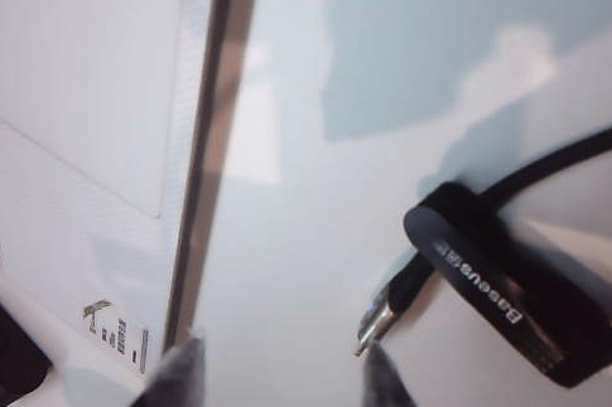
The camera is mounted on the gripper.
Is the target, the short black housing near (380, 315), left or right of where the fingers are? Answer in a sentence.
From the hand's current position, the short black housing near (380, 315) is to the right.
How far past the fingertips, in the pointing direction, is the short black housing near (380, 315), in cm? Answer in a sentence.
Ignoring sideways offset, the short black housing near (380, 315) is ahead of the fingertips along the gripper's axis by 3.2 cm.
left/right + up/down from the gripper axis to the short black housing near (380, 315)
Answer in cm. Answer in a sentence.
To center the short black housing near (380, 315) on the tool axis, the gripper moves 1.9 cm right and 2.8 cm down.
